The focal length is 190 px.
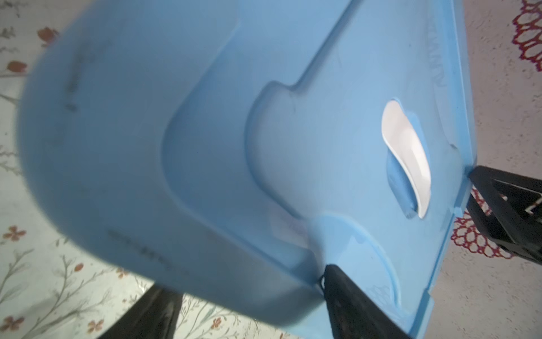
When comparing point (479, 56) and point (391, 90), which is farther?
point (479, 56)

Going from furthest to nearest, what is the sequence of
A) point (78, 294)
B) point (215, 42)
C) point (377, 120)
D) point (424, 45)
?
point (78, 294) → point (424, 45) → point (377, 120) → point (215, 42)

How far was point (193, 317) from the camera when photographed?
10.06 inches

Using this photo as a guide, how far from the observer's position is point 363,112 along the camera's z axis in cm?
10.8

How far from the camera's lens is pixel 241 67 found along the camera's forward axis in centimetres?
6.8

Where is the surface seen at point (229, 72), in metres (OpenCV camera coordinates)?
(-0.009, -0.031, 0.065)

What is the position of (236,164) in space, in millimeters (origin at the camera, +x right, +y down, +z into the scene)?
(-7, -1, 71)

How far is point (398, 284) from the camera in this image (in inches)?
6.01

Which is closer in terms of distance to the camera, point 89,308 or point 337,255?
point 337,255

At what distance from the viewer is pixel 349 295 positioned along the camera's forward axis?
75mm

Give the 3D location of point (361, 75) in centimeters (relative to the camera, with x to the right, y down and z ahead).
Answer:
(5.8, -4.7, 10.4)

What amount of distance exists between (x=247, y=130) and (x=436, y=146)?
0.615 ft

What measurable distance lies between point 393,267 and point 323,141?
125mm

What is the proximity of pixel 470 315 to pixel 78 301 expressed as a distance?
810mm

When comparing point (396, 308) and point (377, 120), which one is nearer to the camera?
point (377, 120)

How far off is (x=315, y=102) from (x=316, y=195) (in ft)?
0.138

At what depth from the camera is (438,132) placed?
0.544 ft

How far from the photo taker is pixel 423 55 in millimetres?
138

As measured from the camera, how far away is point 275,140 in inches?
3.04

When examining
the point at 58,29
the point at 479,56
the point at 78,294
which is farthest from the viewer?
the point at 479,56

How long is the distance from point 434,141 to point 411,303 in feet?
0.435

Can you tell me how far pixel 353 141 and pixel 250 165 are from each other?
0.227 feet

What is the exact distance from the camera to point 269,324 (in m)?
0.084
